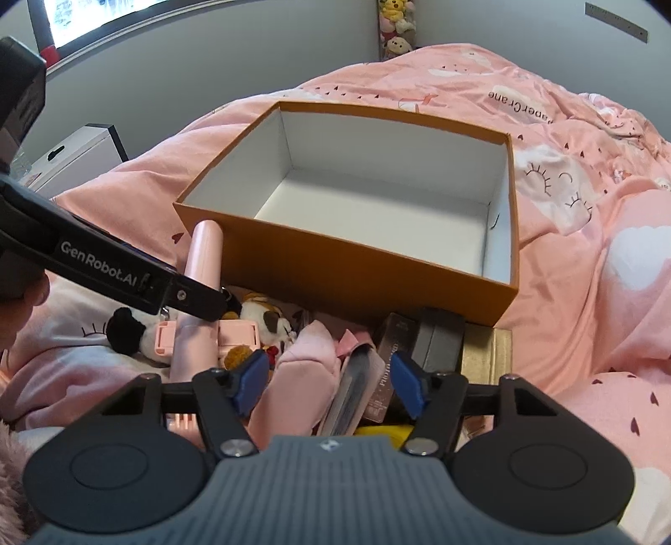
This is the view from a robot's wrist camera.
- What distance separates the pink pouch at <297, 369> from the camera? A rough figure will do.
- 7 in
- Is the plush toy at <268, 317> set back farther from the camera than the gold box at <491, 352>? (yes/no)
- yes
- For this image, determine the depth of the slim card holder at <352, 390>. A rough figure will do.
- 7 in
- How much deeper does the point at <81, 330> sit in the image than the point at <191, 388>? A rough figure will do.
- 4 in
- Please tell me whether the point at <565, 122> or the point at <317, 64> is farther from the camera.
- the point at <317, 64>
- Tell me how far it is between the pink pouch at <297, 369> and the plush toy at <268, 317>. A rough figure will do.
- 3 in
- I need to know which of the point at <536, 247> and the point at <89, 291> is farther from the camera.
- the point at <536, 247>
